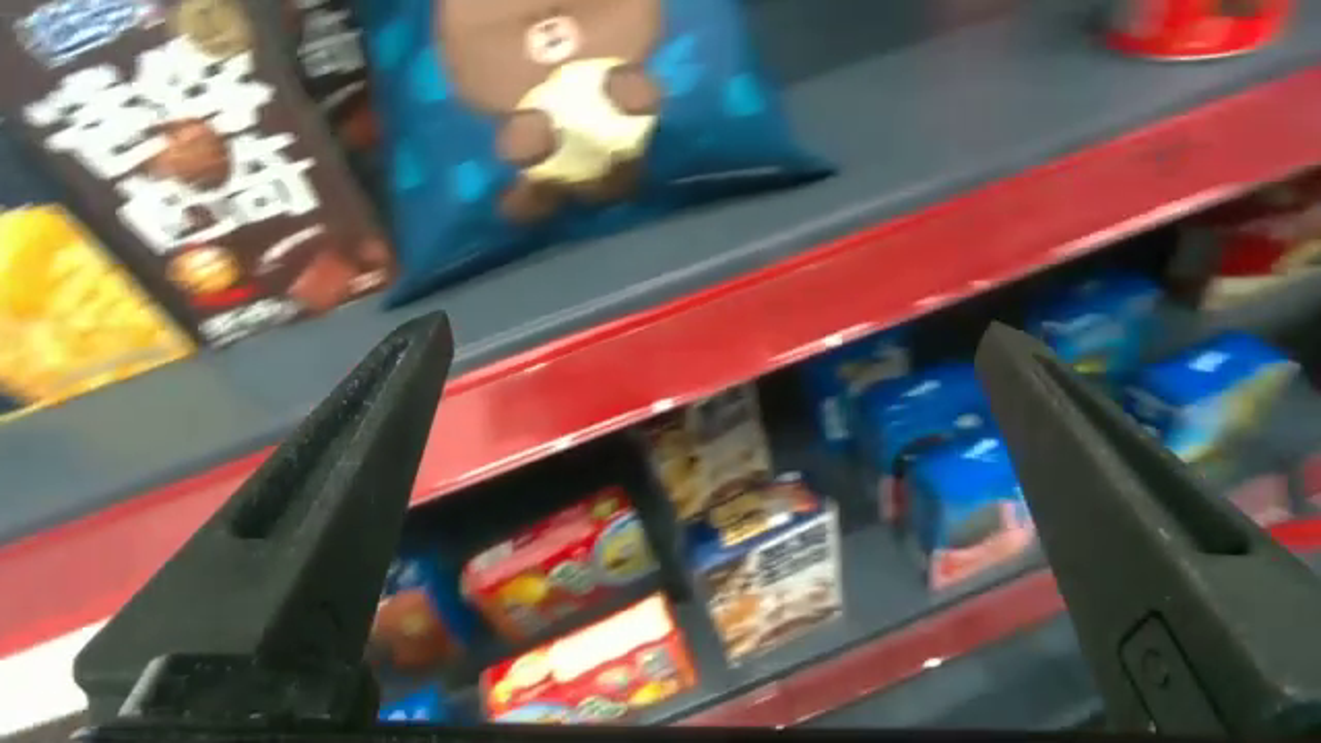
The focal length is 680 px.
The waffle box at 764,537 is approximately 4 inches in width.
